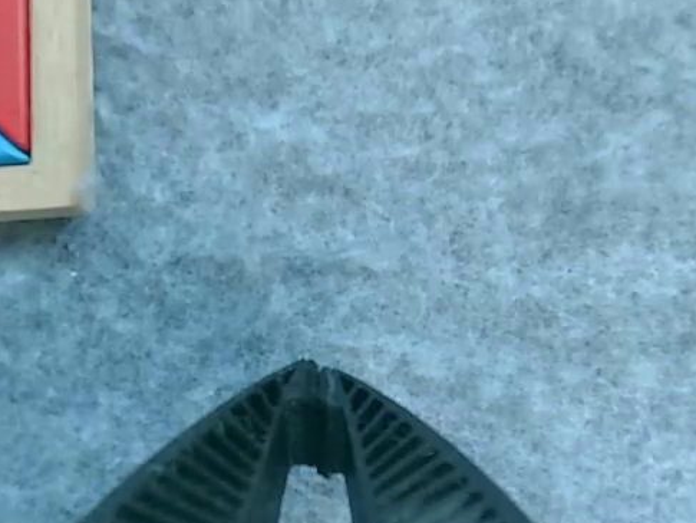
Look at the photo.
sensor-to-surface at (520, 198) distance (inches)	5.3
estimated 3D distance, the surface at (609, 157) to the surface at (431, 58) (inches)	1.7
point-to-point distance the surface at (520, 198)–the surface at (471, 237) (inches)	0.5
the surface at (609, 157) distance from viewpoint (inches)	5.4
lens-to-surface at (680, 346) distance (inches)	5.2
